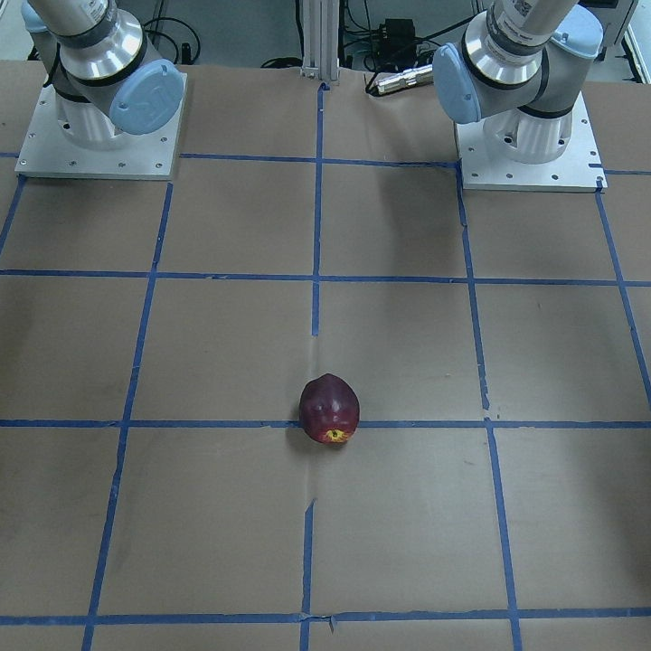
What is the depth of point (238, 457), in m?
0.83
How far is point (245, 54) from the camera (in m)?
2.27
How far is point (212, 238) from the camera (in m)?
1.00
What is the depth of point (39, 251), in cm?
97.5
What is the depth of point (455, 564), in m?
0.77
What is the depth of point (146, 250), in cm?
98.3
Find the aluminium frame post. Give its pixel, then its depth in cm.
(321, 18), 109.0 cm
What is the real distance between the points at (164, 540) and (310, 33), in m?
0.86
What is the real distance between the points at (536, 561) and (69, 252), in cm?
80.9
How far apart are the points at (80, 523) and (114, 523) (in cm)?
4.2
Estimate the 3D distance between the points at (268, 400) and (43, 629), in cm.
36.9
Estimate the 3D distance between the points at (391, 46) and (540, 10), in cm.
159.2
